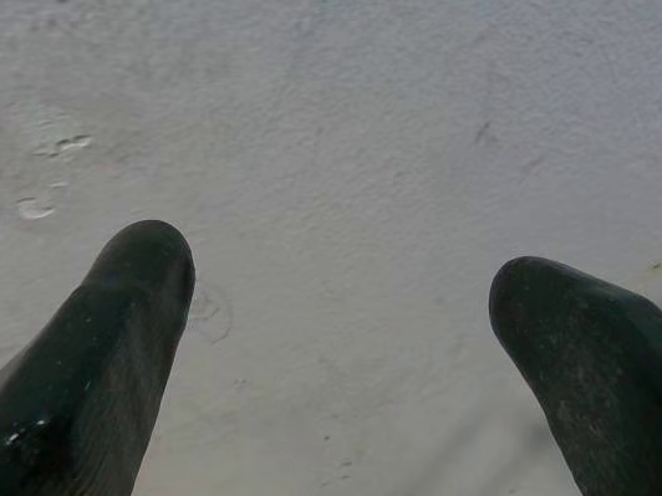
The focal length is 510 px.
Say the depth of the spot at (147, 251). Tell me briefly. -> The spot at (147, 251) is at a depth of 8.8 cm.
Which lies at a shorter distance from the camera: the spot at (188, 264) or the spot at (213, 138)? Use a full sentence. -> Out of the spot at (188, 264) and the spot at (213, 138), closest to the camera is the spot at (188, 264).
depth of the spot at (306, 76)
Use a full sentence. -> In this image, the depth of the spot at (306, 76) is roughly 16.3 cm.
Tell me whether the spot at (645, 136) is closer to the camera than the spot at (503, 335). -> No.
what is distance between the spot at (546, 337) and the spot at (213, 138)
Use a full sentence. -> The spot at (546, 337) and the spot at (213, 138) are 12.4 cm apart.
